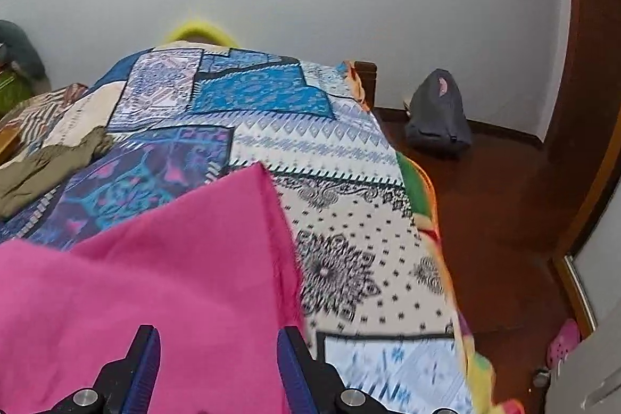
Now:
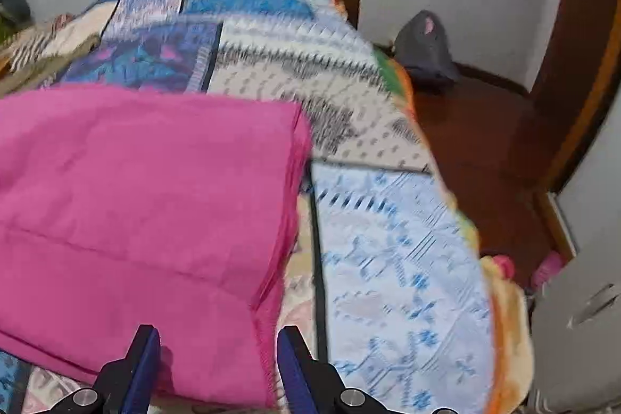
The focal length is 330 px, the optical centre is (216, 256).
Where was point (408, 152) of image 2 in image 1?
[430, 309]
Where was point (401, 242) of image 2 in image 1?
out of view
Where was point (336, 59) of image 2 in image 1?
[357, 176]
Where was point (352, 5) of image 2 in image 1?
[369, 78]
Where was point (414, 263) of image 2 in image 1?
out of view
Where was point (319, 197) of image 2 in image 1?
hidden
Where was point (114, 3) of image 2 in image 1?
[122, 84]
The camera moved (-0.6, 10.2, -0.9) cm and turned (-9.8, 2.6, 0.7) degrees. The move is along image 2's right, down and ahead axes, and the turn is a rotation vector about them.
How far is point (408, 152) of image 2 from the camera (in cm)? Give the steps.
Match in image 1: (430, 309)
Lens distortion: too large to triangulate
Estimated depth ≈ 26.8 cm
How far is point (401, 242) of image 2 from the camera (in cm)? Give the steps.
Match in image 1: out of view, so can't triangulate
Estimated depth ≈ 20.2 cm
